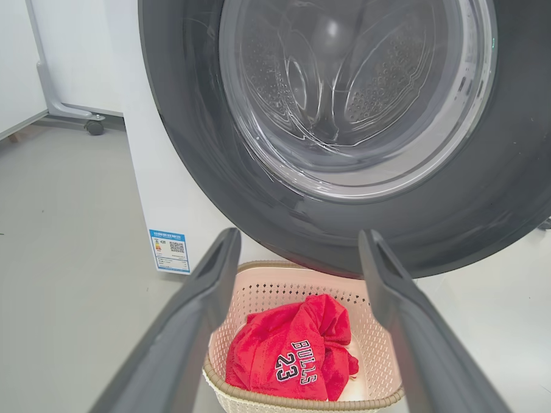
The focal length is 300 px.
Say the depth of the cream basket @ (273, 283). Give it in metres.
0.494
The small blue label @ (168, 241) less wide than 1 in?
nope
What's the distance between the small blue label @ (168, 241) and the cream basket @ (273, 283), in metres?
0.203
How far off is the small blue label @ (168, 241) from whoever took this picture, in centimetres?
52.5
